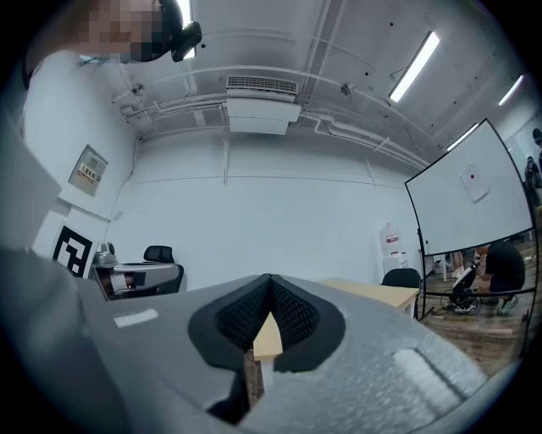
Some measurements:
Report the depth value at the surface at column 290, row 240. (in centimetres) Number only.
142

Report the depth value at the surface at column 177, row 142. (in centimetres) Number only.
163

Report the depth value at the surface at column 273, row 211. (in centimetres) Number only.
149

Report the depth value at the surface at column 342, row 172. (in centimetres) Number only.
185

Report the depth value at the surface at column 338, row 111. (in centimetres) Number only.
154

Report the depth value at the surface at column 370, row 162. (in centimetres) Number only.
207

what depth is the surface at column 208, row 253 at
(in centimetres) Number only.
125

